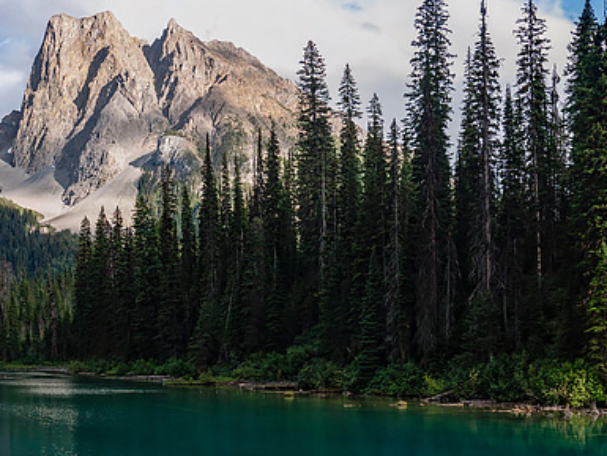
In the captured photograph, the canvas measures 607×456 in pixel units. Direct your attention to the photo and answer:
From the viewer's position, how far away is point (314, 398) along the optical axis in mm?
62658

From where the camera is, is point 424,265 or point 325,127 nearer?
point 424,265

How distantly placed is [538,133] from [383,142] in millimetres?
17804

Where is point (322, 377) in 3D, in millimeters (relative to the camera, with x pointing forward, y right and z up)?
(68325, 1324, -10593)

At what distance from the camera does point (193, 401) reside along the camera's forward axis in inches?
2390

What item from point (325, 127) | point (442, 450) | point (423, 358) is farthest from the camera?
point (325, 127)

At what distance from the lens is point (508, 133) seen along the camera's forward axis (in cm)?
6681

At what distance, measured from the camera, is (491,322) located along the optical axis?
57.6m

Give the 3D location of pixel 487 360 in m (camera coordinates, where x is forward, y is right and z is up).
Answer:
(57.56, 10.96, -7.84)

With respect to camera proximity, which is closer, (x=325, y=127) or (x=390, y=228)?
(x=390, y=228)

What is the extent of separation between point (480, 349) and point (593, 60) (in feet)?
61.4

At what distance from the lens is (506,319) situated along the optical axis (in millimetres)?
58823

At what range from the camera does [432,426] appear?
4400cm

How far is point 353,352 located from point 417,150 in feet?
49.1

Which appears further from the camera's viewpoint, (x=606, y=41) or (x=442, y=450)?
(x=606, y=41)

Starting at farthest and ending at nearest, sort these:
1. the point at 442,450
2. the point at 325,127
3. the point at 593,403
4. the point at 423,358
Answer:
1. the point at 325,127
2. the point at 423,358
3. the point at 593,403
4. the point at 442,450

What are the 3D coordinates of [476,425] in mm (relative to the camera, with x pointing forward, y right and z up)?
(44577, 7956, -9028)

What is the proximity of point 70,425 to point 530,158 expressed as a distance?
35024 mm

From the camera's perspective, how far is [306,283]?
78678mm

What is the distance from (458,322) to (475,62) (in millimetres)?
17253

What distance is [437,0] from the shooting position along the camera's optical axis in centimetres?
6539

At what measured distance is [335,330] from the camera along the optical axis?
70.4 meters

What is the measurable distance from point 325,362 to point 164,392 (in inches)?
482
